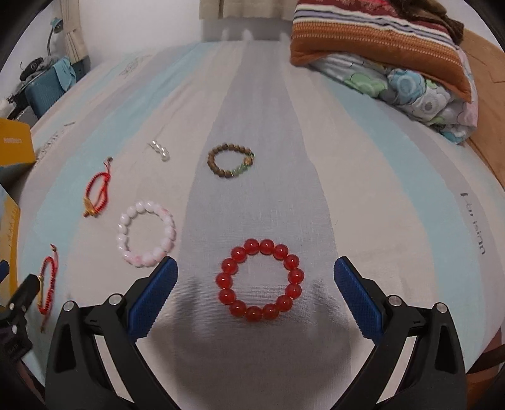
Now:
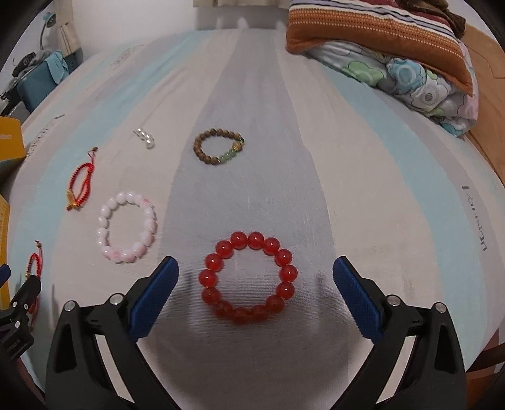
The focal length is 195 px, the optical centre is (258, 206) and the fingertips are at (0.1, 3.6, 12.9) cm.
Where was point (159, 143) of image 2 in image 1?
[174, 156]
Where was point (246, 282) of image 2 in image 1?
[258, 283]
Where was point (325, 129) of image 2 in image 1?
[329, 142]
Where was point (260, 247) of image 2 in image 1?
[271, 252]
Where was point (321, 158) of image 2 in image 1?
[325, 170]
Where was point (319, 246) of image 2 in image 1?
[323, 251]
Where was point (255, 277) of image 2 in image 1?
[266, 279]
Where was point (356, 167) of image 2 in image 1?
[357, 178]
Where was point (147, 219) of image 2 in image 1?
[167, 227]
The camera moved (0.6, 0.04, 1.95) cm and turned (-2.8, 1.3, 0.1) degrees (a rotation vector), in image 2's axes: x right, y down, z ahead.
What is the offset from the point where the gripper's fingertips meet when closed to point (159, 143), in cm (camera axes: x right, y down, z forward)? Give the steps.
Match in image 1: (174, 156)
Lens distortion: too large to triangulate
Depth by eye: about 21.5 cm
Right of the camera: about -12.4 cm
Down from the camera: about -7.9 cm
From the fingertips = (right, down, depth) - fingertips = (-12.4, -7.9, 21.5) - (0.1, 3.6, 12.9) = (-12.5, -11.5, 8.6) cm
Is that point where the fingertips would close? no
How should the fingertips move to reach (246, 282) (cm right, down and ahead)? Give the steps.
Match in image 1: (258, 283)
Lens distortion: too large to triangulate
Depth by eye: about 14.1 cm
Right of the camera: about -0.9 cm
Down from the camera: about 5.8 cm
From the fingertips = (right, down, depth) - fingertips = (-0.9, 5.8, 14.1) - (0.1, 3.6, 12.9) = (-1.0, 2.2, 1.2) cm
Is that point where the fingertips would close? no
